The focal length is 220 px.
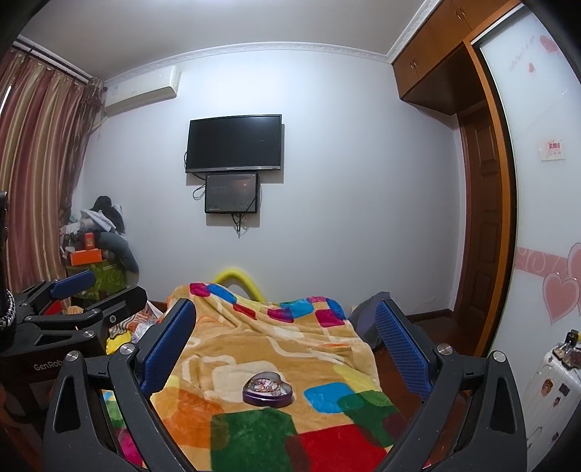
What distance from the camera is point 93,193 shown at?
160.5 cm

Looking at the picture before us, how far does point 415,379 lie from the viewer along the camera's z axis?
0.269 ft

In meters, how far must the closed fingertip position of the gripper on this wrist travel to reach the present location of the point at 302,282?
1.626

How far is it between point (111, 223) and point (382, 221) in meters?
2.257

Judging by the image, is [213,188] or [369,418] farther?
[213,188]

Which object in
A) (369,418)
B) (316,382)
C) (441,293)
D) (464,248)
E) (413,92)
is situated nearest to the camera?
(369,418)

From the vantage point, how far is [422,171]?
1.635m

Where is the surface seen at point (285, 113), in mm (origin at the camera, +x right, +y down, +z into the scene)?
(20, -1009, 1576)

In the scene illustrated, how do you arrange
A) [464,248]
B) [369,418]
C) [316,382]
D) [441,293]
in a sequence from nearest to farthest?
[369,418] → [316,382] → [464,248] → [441,293]

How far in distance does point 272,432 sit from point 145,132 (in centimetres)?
219.8

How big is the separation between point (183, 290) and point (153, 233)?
103.2cm

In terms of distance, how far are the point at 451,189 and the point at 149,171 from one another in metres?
2.751

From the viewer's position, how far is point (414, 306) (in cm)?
177.7

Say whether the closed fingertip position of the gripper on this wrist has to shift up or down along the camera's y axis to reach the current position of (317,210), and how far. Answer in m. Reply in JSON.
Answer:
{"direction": "up", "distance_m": 0.258}

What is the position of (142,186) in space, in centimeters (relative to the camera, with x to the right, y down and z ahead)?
(-121.2, -46.1, 162.1)

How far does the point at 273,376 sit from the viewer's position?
444 mm

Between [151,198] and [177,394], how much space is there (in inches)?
67.48

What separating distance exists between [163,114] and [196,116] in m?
0.352

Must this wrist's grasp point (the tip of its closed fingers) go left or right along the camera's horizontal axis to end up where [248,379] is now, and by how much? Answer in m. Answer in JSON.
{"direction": "left", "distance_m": 0.083}

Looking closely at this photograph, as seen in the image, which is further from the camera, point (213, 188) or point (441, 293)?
point (441, 293)

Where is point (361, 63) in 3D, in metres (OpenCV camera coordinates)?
(0.737, -1.657, 1.515)

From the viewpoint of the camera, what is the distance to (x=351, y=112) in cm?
157.7

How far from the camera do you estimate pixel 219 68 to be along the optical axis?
1.515 meters

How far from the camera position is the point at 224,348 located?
1.818ft

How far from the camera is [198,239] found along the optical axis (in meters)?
1.677

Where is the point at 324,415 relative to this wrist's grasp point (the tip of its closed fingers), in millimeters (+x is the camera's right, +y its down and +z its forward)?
(79, 301, 200)
